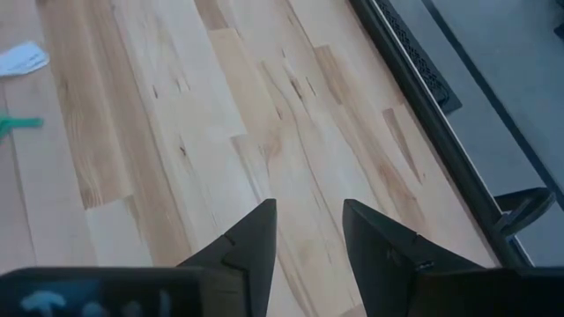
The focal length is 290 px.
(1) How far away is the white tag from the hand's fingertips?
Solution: 370 mm.
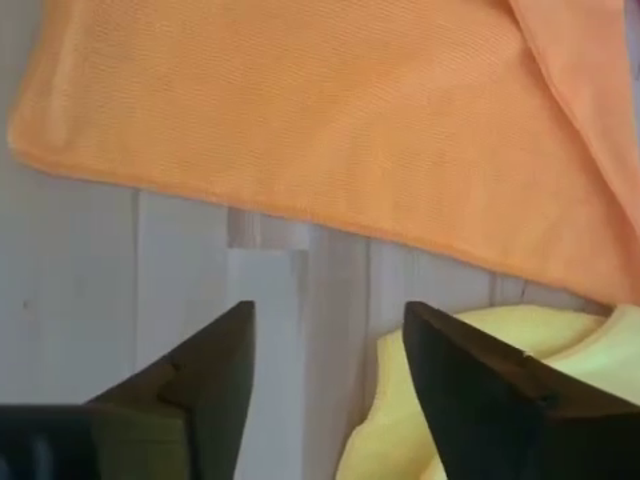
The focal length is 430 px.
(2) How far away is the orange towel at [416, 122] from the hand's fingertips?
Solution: 171 mm.
